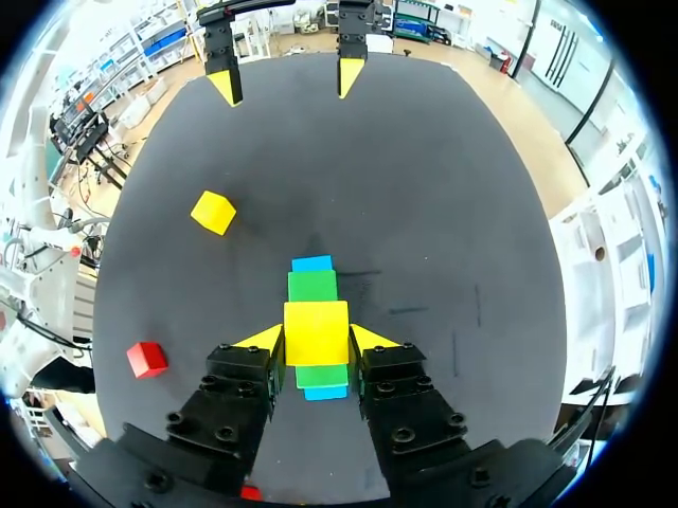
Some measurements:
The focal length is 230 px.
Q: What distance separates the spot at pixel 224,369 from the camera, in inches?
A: I'd say 2.5 inches.
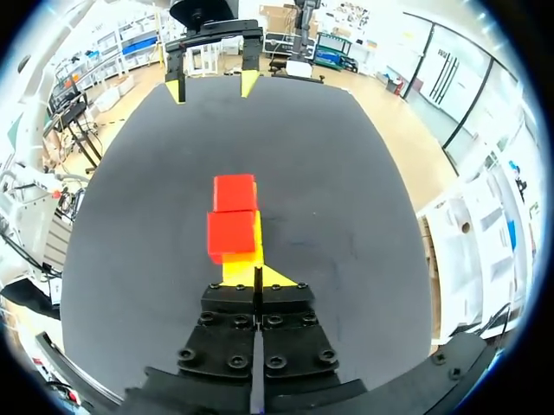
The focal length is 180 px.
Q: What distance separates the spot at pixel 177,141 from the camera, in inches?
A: I'd say 12.4 inches.
